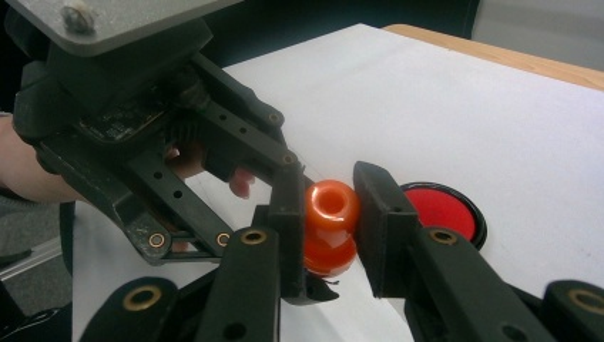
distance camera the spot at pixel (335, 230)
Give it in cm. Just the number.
9.1

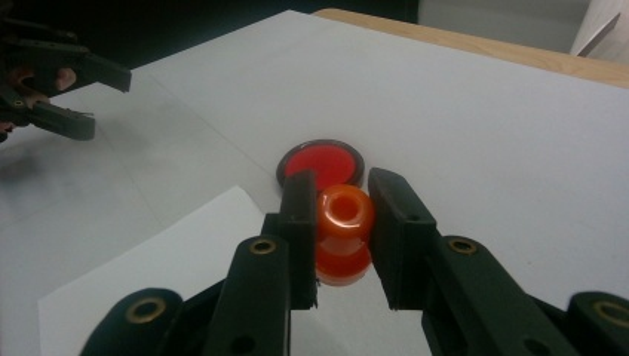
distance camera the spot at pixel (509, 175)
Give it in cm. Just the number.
23.8

